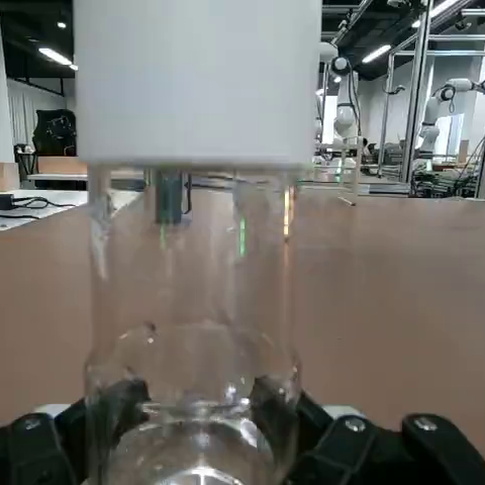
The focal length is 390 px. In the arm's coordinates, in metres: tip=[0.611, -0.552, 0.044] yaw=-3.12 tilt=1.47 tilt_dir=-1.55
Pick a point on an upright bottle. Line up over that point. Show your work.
Upright bottle: at (191, 343)
Going straight down, the gripper lands at: (205, 471)
Error right in the picture ≈ 0.001 m
Error up in the picture ≈ -0.058 m, ignoring height (the point only appears above the landing spot because of the viewpoint)
Picture right, in the arm's axes = (cos(yaw), sin(yaw)) = (cos(-3.12), sin(-3.12)) = (-1.000, -0.022)
Picture up, in the arm's axes = (-sin(yaw), cos(yaw)) = (0.022, -1.000)
Move = error right · picture right + error up · picture up = 0.001 · (-1.000, -0.022) + (-0.058) · (0.022, -1.000) = (-0.002, 0.058) m
Goal = tip + move = (0.611, -0.552) + (-0.002, 0.058) = (0.609, -0.494) m
Distance to move = √((-0.002)² + 0.058²) = 0.058 m
Lined up already (within 0.02 m)? 0.058 ≥ 0.02, so no
